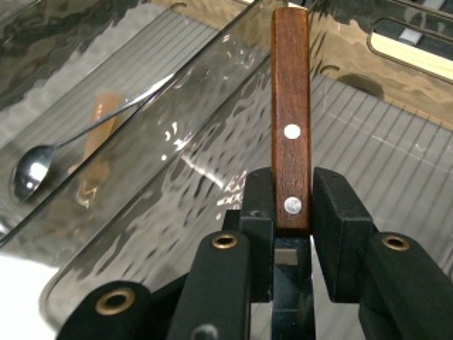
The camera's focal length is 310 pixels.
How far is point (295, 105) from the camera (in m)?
0.098
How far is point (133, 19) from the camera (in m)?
0.316
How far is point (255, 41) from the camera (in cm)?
23.1
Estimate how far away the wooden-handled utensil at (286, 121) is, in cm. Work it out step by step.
True size ≈ 1.2 cm
Edge pixels: (272, 121), (309, 121)
Size in the image = 309 − 272 = 37 px
Depth = focal length × true size / size in the image = 310 × 1.2 / 37 = 10.1 cm
